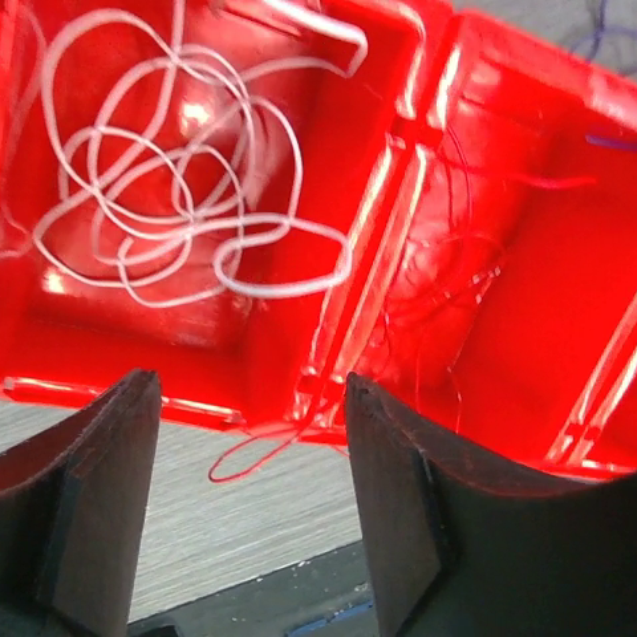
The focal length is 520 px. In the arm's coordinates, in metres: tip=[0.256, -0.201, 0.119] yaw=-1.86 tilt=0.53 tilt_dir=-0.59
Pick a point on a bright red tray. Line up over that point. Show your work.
Bright red tray: at (528, 325)
Where the gripper would land: (214, 282)
Error right in the image ≈ 0.143 m
Error up in the image ≈ -0.018 m
Image right, in the arm's axes = (cos(yaw), sin(yaw)) = (cos(-1.86), sin(-1.86)) = (-0.285, -0.958)
Image up, in the arm's axes = (-sin(yaw), cos(yaw)) = (0.958, -0.285)
Move = error right · image right + error up · image up = 0.143 · (-0.285, -0.958) + (-0.018) · (0.958, -0.285) = (-0.058, -0.132) m
New position = tip + move = (0.256, -0.201) + (-0.058, -0.132) = (0.198, -0.333) m
Length of the move = √((-0.058)² + (-0.132)²) = 0.144 m
Lined up already (within 0.02 m)? 0.144 ≥ 0.02, so no
